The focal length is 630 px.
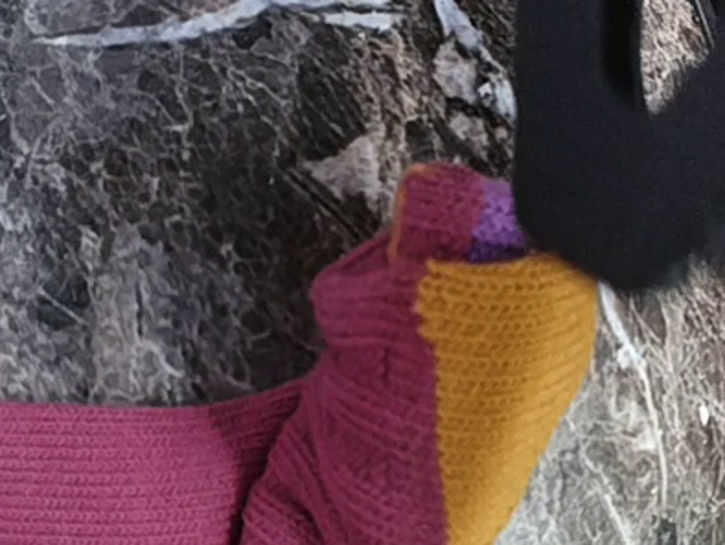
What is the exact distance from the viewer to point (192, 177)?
0.107 m

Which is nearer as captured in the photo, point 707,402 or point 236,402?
point 236,402

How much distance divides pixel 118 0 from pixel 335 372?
8.2cm

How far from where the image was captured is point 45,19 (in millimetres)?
101

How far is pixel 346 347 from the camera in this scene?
0.076 metres

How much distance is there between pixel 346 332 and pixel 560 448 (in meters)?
0.071

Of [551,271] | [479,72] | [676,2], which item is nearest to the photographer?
[551,271]

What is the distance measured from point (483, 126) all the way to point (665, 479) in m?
0.094

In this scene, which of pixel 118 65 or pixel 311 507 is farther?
pixel 118 65

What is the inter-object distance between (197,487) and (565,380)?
0.183 ft

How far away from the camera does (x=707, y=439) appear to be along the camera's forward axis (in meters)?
0.141

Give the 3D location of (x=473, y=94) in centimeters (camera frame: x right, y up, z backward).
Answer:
(2.4, 3.8, -13.1)

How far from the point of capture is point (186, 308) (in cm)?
10.3

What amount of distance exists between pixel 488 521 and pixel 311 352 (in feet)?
0.151

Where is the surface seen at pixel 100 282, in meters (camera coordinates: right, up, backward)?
(-0.043, -0.002, -0.099)

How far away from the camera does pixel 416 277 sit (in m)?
0.069

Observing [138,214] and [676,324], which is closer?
[138,214]

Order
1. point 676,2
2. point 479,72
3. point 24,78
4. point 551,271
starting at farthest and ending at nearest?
1. point 676,2
2. point 479,72
3. point 24,78
4. point 551,271

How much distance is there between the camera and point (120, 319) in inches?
3.90

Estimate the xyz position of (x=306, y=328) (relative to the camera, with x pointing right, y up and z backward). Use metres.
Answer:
(-0.010, -0.010, -0.110)

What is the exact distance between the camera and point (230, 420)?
9.8cm

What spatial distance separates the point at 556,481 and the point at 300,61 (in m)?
0.100

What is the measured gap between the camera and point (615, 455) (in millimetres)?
130
